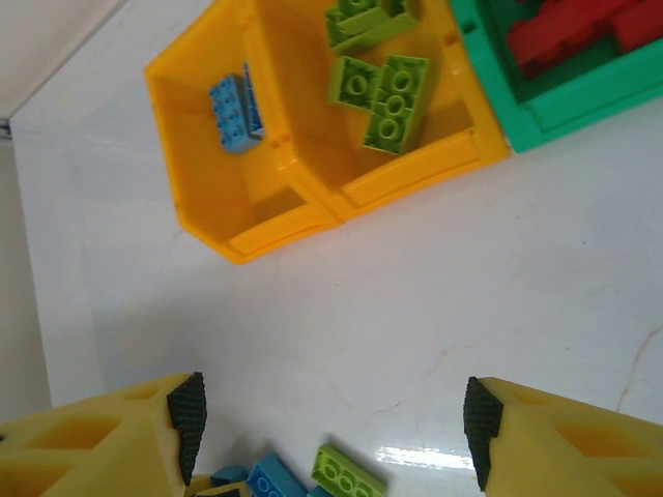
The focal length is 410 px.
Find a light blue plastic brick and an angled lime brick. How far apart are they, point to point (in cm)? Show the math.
Light blue plastic brick: pixel (226, 97), depth ≈ 36.7 cm
Angled lime brick: pixel (406, 83), depth ≈ 27.8 cm
Difference across the image ≈ 14.8 cm
Depth difference = 36.7 − 27.8 = 8.9 cm
Straight-line distance = √(difference across the image² + depth difference²) = √(14.8² + 8.9²) = 17.3 cm
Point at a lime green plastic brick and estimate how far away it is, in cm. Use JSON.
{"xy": [337, 473], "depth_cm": 33.7}
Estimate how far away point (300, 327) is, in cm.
36.4
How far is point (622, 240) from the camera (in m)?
0.230
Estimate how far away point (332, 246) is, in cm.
34.1
